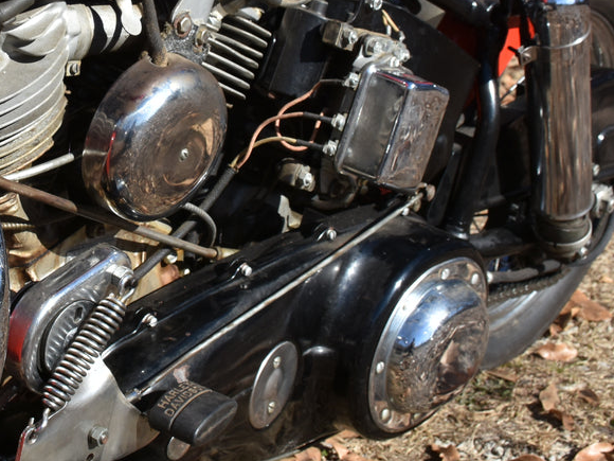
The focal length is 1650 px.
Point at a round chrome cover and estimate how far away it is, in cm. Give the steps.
Location: (430, 344)
Edge pixels: (383, 430), (474, 260)
Size in pixels = √((474 − 383)² + (430 − 260)²) = 193 px
Actual size ≈ 18.6 cm
Distance = focal length × actual size / size in pixels = 1650 × 18.6 / 193 = 159.0 cm
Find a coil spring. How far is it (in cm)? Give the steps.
Location: (84, 352)
Edge pixels: (47, 410), (118, 300)
Size in pixels = √((118 − 47)² + (410 − 300)²) = 131 px
Actual size ≈ 11.1 cm
Distance = focal length × actual size / size in pixels = 1650 × 11.1 / 131 = 139.8 cm
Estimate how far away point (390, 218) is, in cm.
165.6
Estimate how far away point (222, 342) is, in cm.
150.8
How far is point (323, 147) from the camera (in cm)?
160.7
